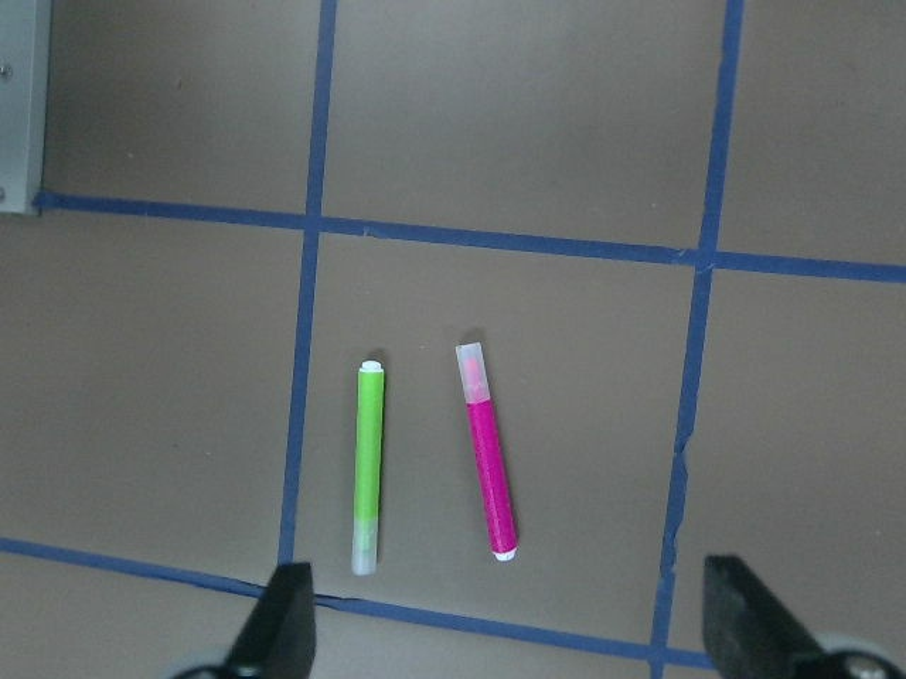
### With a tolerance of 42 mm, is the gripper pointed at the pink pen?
Yes

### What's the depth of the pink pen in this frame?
399 mm

